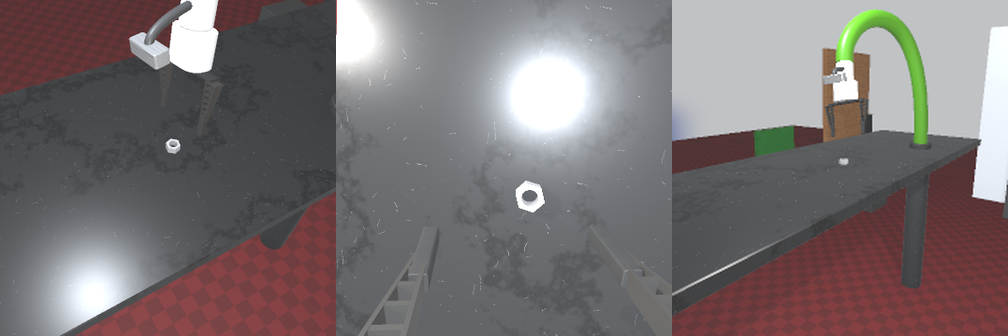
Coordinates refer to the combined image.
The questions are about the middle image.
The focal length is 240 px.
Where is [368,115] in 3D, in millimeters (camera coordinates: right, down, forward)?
(-152, -59, 250)

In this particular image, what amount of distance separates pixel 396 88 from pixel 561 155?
189mm

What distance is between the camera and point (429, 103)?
0.799 ft

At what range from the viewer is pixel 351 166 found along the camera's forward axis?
0.26 meters

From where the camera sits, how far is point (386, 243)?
0.28m

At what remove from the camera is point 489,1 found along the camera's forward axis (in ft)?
0.73

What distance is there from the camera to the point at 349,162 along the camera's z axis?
0.26 metres

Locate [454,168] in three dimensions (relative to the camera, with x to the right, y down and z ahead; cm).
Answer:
(-5.5, 0.0, 25.6)

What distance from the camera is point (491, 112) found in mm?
242

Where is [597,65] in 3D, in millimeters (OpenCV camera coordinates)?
(89, -99, 229)

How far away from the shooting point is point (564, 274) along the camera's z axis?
0.27 m

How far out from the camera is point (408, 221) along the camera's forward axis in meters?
0.27

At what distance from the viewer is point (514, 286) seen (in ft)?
0.91
